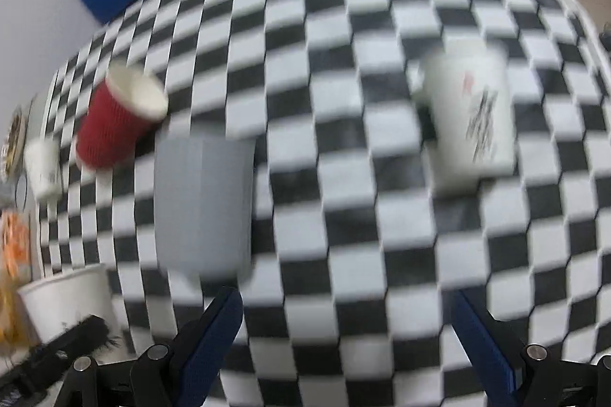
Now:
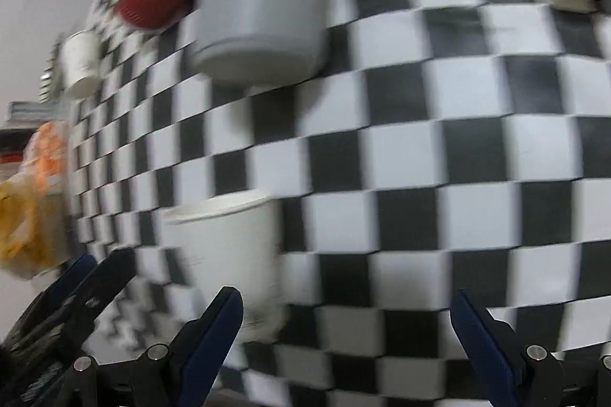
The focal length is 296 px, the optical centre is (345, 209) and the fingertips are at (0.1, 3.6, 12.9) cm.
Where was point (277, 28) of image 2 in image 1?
[212, 257]
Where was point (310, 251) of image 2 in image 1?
[252, 373]
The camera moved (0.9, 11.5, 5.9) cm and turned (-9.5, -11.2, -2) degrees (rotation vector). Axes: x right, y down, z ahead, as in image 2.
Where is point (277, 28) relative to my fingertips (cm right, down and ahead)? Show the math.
Match in image 1: (212, 257)
Lens distortion: too large to triangulate
Depth by eye ≈ 16.6 cm
Right of the camera ≈ -4.5 cm
Down from the camera ≈ -12.1 cm
From the fingertips = (right, down, depth) - fingertips = (-4.5, -12.1, 16.6) - (0.1, 3.6, 12.9) = (-4.6, -15.7, 3.7) cm
Between the fingers? no
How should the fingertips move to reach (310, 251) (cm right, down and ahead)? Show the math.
Match in image 1: (252, 373)
Lens distortion: too large to triangulate
Depth by eye ≈ 22.7 cm
Right of the camera = (x - centre x) * depth / focal length = (310 - 345) * 22.7 / 296 = -2.7 cm
Down from the camera = (y - centre y) * depth / focal length = (251 - 209) * 22.7 / 296 = 3.2 cm
From the fingertips = (right, down, depth) - fingertips = (-2.7, 3.2, 22.7) - (0.1, 3.6, 12.9) = (-2.8, -0.4, 9.8) cm
Between the fingers? no
